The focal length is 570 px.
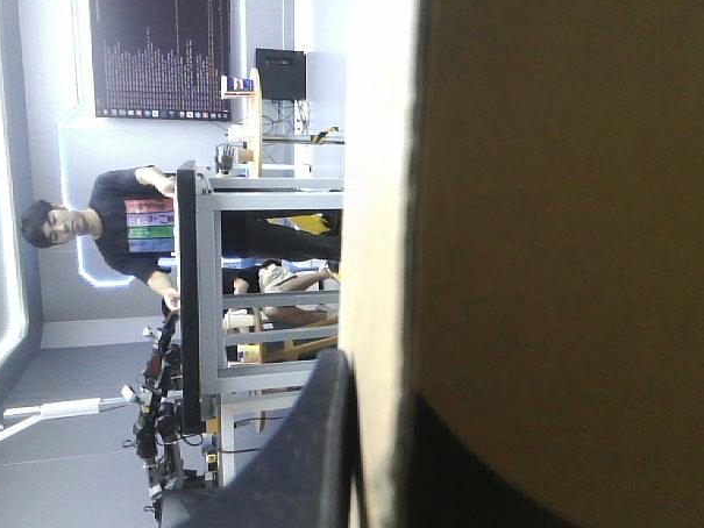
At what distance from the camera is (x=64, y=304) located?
5.57 m

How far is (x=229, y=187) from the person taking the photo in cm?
236.6

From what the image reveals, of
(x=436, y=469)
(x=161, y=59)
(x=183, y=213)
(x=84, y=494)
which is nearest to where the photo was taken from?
(x=436, y=469)

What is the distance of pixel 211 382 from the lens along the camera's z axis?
2086mm

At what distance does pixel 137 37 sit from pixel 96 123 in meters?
0.87

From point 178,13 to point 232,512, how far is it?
584.5 cm

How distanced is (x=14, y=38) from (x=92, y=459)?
3.53m

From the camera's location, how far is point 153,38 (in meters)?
5.20

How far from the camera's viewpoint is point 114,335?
5.62m

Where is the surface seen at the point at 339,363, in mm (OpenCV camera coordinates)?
(-2, 19, 109)

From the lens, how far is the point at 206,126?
5.46m

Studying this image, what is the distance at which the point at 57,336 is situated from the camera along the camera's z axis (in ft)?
18.16

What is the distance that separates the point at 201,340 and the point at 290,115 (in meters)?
3.87

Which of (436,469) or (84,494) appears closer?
(436,469)

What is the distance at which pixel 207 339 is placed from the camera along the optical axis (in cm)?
204.9

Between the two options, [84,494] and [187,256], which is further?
[84,494]

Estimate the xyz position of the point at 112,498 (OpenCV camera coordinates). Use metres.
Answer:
(-1.481, 1.448, 3.665)

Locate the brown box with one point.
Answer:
(567, 221)
